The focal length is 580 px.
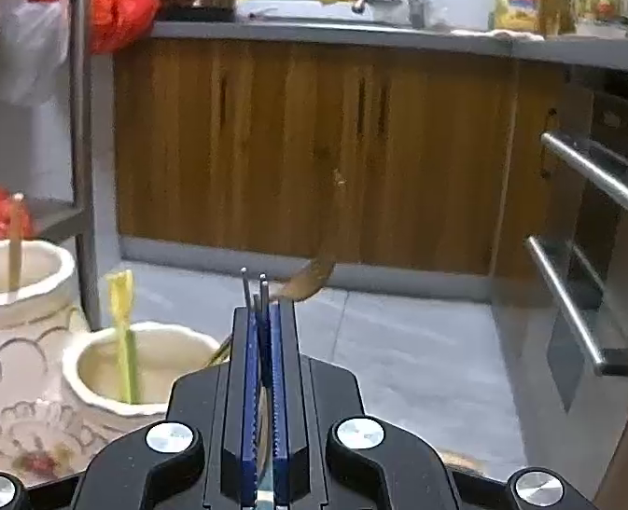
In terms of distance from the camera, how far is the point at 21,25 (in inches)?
35.17

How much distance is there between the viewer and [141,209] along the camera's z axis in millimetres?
1783

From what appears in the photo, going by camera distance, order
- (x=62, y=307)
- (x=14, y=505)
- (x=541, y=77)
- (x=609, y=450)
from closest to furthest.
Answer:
(x=14, y=505) → (x=62, y=307) → (x=609, y=450) → (x=541, y=77)

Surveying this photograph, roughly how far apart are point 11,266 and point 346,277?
1.542 meters

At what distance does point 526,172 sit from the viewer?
1.335 metres

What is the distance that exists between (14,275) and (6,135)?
1.128m

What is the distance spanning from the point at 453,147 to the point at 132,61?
99.1 cm

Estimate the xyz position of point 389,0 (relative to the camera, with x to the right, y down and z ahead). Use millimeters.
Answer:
(277, -880, 1860)

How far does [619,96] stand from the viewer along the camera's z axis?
75.2 centimetres

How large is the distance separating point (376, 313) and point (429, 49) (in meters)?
0.755

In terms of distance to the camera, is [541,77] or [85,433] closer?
[85,433]

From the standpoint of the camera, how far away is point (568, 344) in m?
0.899

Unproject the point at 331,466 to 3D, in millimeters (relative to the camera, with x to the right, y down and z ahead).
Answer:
(3, 32, 82)

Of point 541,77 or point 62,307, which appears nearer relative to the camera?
point 62,307

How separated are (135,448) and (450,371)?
138.0 centimetres

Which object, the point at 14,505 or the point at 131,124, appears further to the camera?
the point at 131,124

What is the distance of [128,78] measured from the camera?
1.635m

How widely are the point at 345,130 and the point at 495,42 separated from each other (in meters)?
0.488

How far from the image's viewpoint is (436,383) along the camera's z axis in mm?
1328

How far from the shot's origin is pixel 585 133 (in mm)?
893

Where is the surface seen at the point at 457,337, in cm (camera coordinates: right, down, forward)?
(39.1, 22.8, 152.7)

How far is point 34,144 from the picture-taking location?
128.7 cm

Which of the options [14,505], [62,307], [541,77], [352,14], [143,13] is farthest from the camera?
[352,14]
